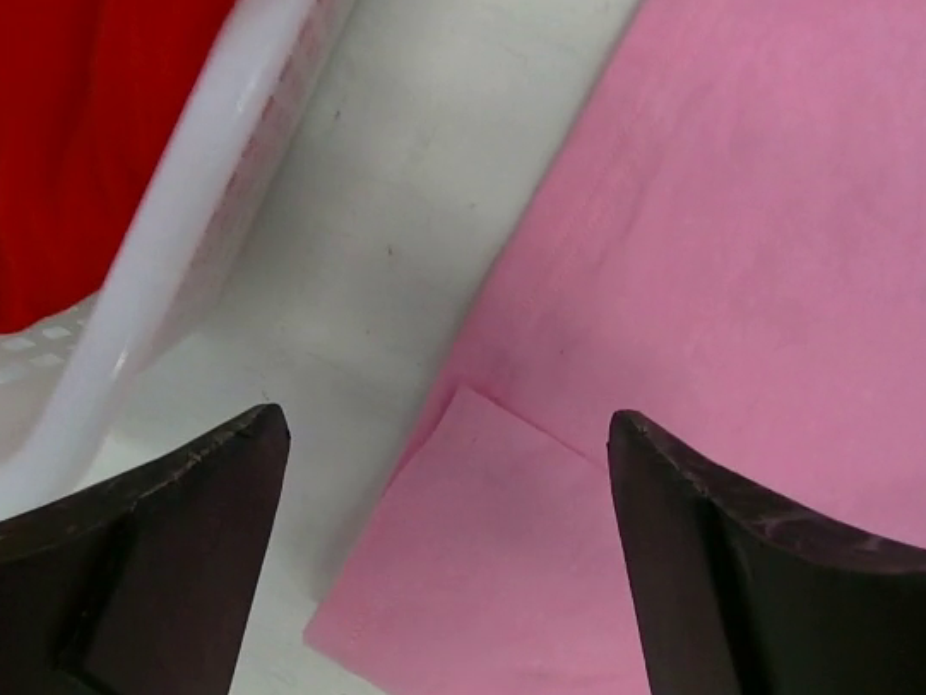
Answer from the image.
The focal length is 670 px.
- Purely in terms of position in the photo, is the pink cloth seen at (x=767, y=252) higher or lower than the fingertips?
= higher
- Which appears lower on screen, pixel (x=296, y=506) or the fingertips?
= pixel (x=296, y=506)
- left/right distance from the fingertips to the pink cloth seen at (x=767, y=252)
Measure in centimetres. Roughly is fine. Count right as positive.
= 10
